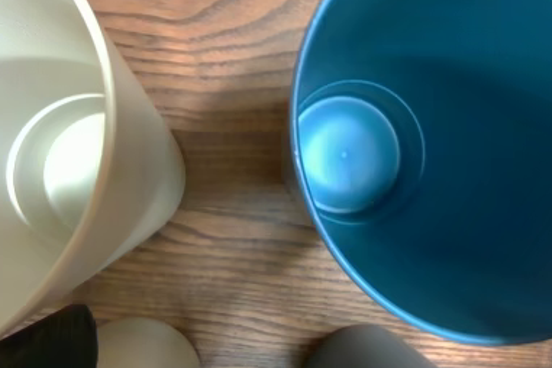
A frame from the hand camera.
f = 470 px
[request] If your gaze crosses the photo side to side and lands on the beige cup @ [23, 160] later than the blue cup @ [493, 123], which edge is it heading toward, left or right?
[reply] left
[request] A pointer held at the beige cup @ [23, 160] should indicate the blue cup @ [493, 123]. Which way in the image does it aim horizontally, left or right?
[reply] right
